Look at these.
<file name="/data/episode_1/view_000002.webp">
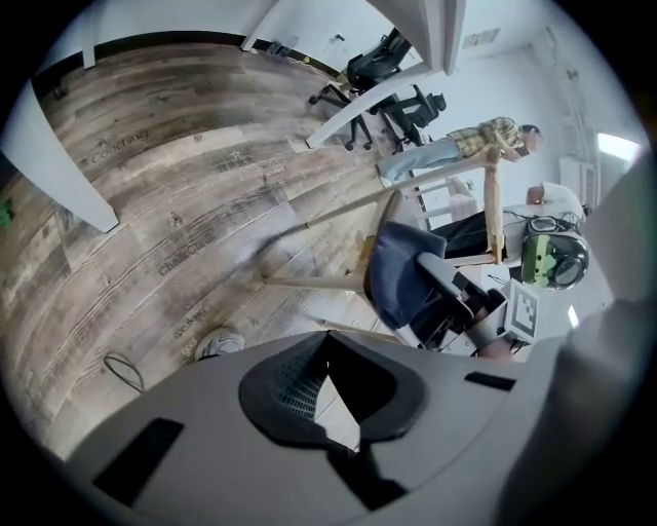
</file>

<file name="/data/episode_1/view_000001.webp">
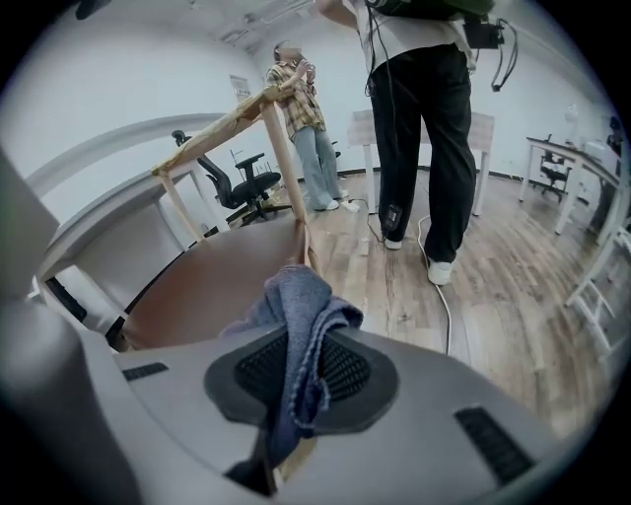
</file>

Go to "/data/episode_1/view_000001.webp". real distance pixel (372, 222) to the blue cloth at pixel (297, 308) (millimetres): 1107
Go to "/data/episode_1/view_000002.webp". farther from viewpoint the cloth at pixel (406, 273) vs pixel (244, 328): pixel (244, 328)
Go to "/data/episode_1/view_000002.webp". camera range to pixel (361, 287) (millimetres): 224
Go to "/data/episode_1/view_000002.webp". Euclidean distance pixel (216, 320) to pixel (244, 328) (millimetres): 88
